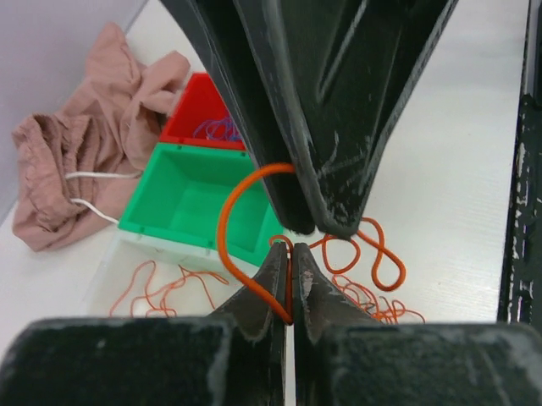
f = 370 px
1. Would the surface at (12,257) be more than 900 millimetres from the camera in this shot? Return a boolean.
false
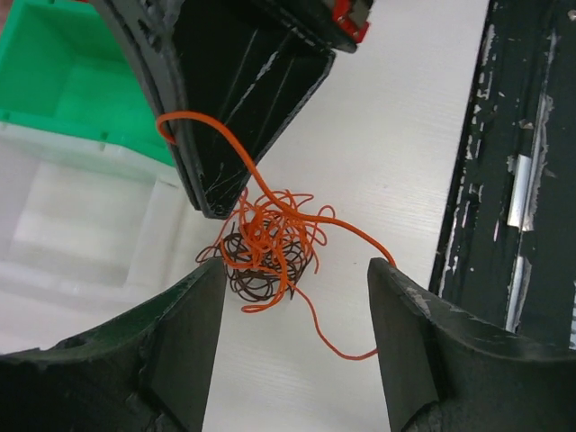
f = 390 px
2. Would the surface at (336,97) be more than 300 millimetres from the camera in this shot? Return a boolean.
true
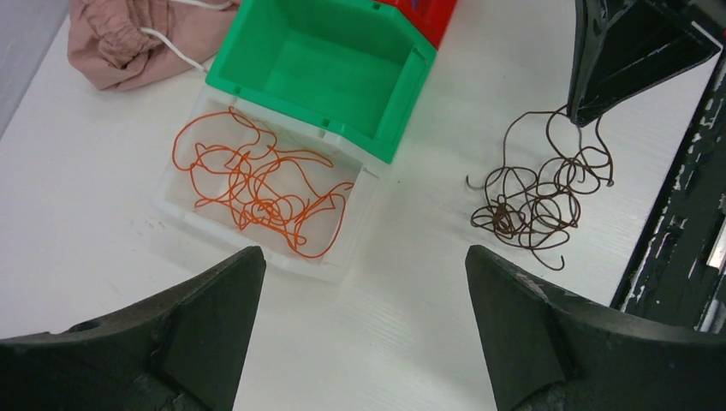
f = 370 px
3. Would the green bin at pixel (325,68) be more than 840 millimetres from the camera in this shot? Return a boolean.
false
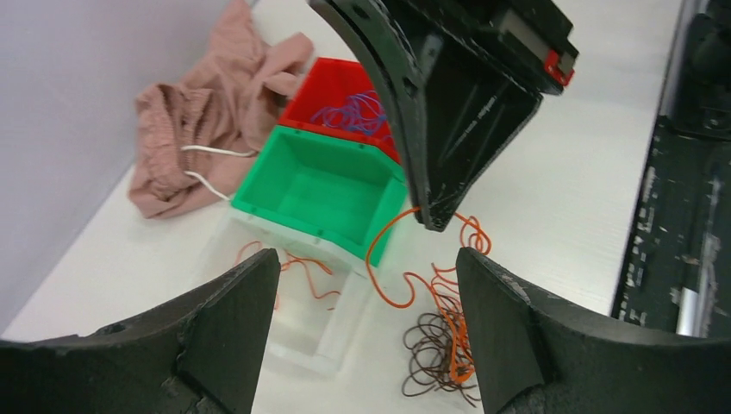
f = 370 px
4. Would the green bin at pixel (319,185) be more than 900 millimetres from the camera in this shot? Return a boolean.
false
